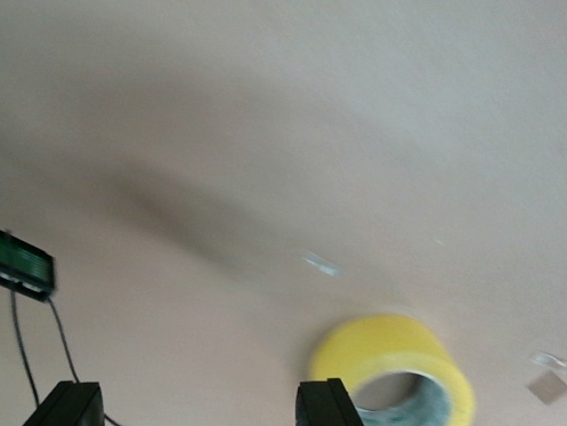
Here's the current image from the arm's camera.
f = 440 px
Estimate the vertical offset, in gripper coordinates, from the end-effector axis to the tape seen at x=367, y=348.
Down: 0.029 meters
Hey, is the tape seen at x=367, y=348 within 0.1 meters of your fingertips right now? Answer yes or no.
No
